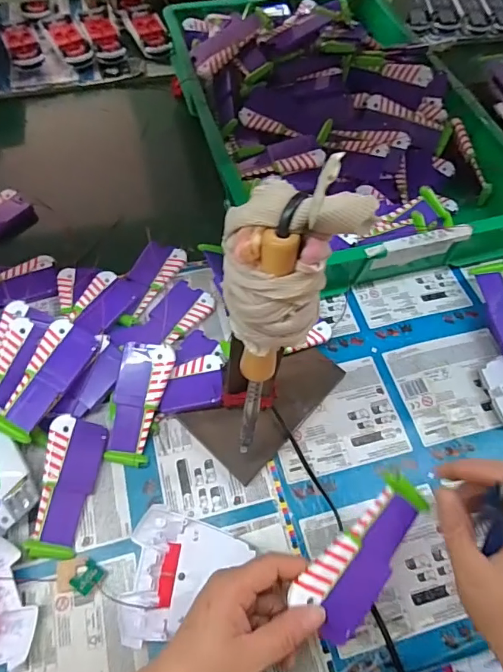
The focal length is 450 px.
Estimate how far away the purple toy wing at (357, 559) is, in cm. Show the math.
Edges: (428, 504), (319, 631)
Real span ≈ 11.9 cm
Span in pixels = √((428 − 319)² + (631 − 504)²) = 167 px
Distance from the camera = focal length × real span / span in pixels = 450 × 11.9 / 167 = 32.1 cm
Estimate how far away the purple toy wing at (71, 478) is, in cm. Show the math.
Edges: (80, 419), (53, 558)
Real span ≈ 13.4 cm
Span in pixels = √((80 − 53)² + (558 − 419)²) = 142 px
Distance from the camera = focal length × real span / span in pixels = 450 × 13.4 / 142 = 42.5 cm
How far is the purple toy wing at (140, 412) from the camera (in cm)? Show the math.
Edges: (152, 344), (122, 464)
Real span ≈ 12.5 cm
Span in pixels = √((152 − 122)² + (464 − 344)²) = 124 px
Distance from the camera = focal length × real span / span in pixels = 450 × 12.5 / 124 = 45.4 cm
